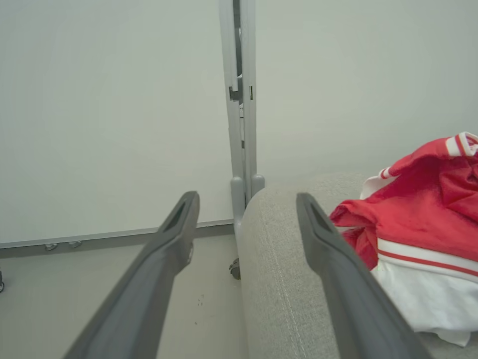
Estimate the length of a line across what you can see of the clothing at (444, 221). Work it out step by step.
Real size ≈ 17.2 cm
Edge pixels: (444, 138), (444, 338)
Apparent size = 338 - 138 = 200 px
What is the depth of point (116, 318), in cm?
5.7
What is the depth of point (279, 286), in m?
0.303
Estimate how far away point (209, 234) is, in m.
0.937
